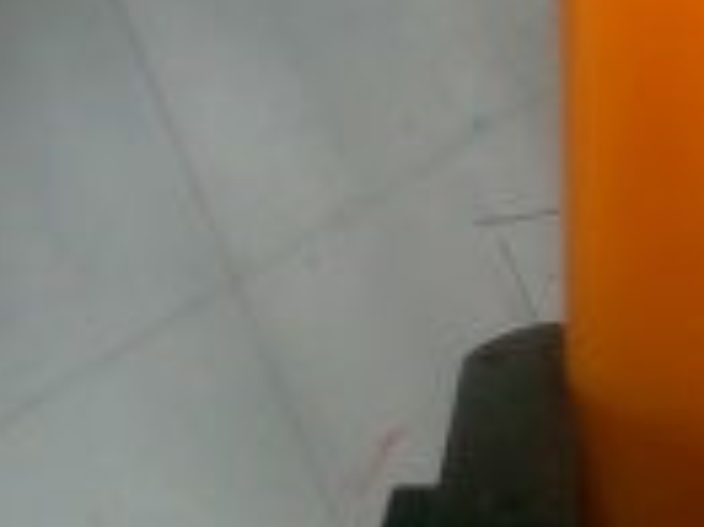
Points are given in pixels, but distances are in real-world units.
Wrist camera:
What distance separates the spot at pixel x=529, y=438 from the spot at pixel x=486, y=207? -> Taking depth into account, the spot at pixel x=529, y=438 and the spot at pixel x=486, y=207 are 10.6 centimeters apart.
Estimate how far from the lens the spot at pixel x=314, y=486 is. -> From the lens, the spot at pixel x=314, y=486 is about 19.2 centimeters away.
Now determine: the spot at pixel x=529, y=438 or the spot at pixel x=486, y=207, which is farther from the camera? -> Comparing the spot at pixel x=486, y=207 and the spot at pixel x=529, y=438, the more distant object is the spot at pixel x=486, y=207.
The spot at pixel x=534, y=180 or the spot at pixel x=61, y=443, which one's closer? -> When the spot at pixel x=61, y=443 and the spot at pixel x=534, y=180 are compared by distance to the camera, the closer is the spot at pixel x=534, y=180.
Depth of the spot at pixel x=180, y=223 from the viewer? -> The spot at pixel x=180, y=223 appears at a camera distance of 21.6 centimeters.
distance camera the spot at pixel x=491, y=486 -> The camera sees the spot at pixel x=491, y=486 at a depth of 7.9 centimeters.
